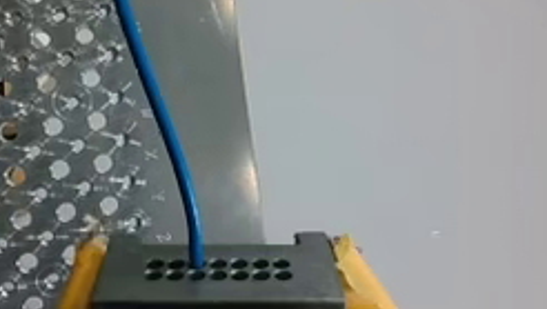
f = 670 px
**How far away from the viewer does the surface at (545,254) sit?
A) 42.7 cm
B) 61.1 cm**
A) 42.7 cm

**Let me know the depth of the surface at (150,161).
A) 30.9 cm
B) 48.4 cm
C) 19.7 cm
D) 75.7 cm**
A) 30.9 cm

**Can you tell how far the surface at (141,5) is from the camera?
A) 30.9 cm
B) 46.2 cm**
A) 30.9 cm

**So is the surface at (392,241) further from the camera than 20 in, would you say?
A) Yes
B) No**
B) No

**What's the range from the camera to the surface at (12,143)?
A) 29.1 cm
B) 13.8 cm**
A) 29.1 cm

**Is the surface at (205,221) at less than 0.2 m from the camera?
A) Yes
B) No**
B) No

